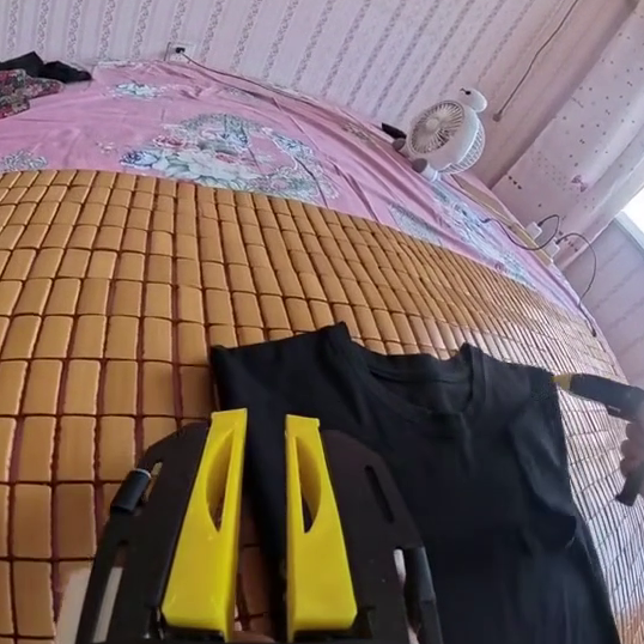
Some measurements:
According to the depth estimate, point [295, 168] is 670 mm from the camera.
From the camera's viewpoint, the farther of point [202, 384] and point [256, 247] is point [256, 247].
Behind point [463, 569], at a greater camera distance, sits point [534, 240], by 1105 mm.
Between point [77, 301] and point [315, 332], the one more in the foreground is point [77, 301].
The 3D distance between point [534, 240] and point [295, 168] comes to 1180 mm.
